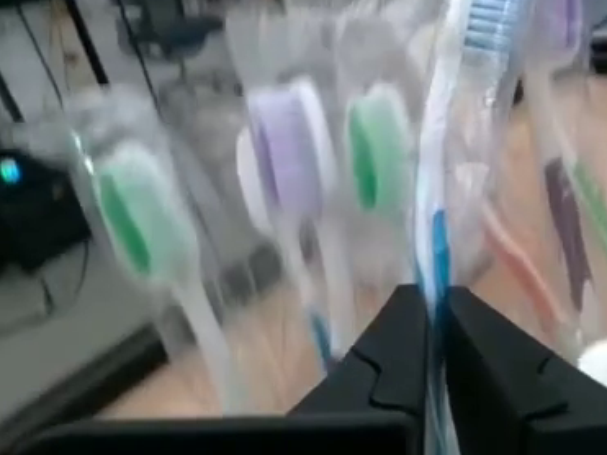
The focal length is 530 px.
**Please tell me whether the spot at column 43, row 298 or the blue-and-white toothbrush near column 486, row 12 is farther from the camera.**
spot at column 43, row 298

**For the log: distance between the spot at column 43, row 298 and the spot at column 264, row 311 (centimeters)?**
193.5

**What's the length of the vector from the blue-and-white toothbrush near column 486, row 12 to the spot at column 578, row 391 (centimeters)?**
9.2

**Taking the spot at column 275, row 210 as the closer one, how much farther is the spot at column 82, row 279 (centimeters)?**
195.9

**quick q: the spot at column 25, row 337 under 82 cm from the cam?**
Nope

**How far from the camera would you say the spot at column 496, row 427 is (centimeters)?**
6.5

